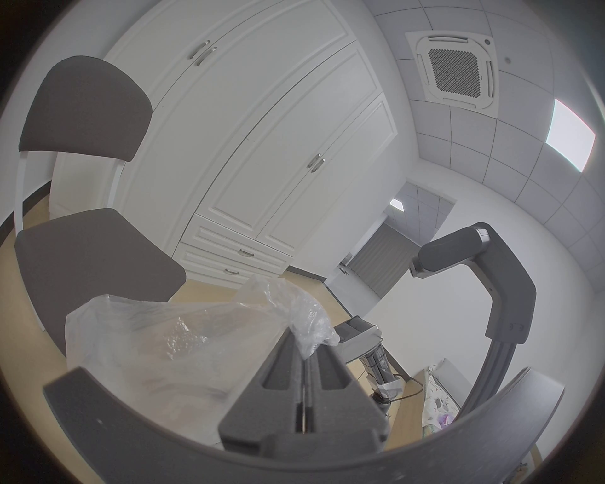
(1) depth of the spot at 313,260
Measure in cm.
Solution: About 239.9cm from the camera.
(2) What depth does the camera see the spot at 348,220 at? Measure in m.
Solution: It's 2.294m away.
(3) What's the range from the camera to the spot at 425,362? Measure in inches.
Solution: Around 56.2in.
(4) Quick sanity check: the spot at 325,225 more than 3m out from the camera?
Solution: No
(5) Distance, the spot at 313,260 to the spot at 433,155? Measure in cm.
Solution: Somewhere around 268.1cm.
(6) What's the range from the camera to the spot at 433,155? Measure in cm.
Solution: Around 205.1cm.
